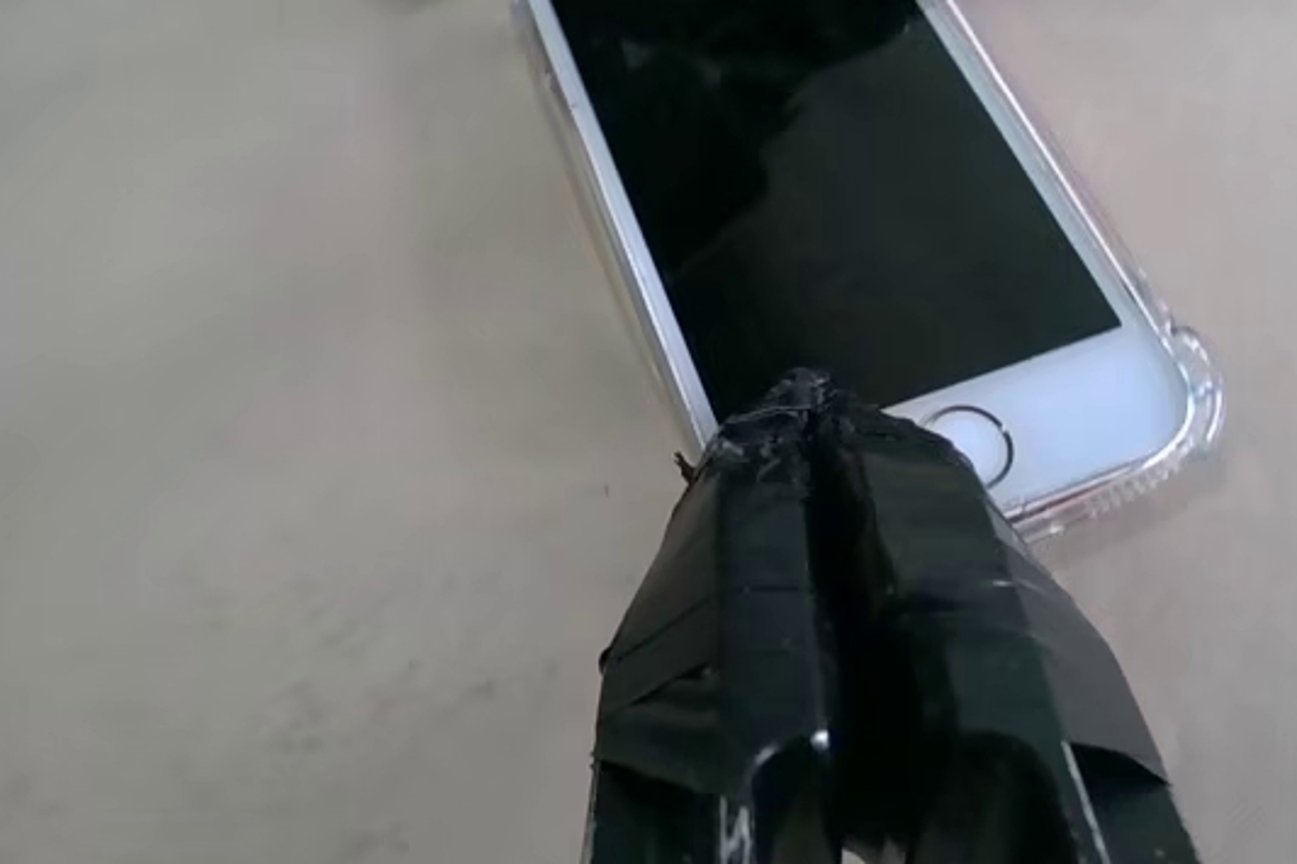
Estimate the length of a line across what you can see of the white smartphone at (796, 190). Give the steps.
Physical span ≈ 5.8 cm
Edge pixels: (623, 277), (1004, 86)
Apparent span = √((1004 − 623)² + (277 − 86)²) = 426 px
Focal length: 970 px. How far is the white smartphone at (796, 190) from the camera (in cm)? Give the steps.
Distance from the camera = focal length × physical span ÷ apparent span = 970 × 5.8 ÷ 426 = 13.2 cm
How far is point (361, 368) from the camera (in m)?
0.125
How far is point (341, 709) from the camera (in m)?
0.109
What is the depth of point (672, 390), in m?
0.115
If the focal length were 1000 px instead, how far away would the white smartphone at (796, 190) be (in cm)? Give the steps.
Distance from the camera = focal length × physical span ÷ apparent span = 1000 × 5.8 ÷ 426 = 13.6 cm
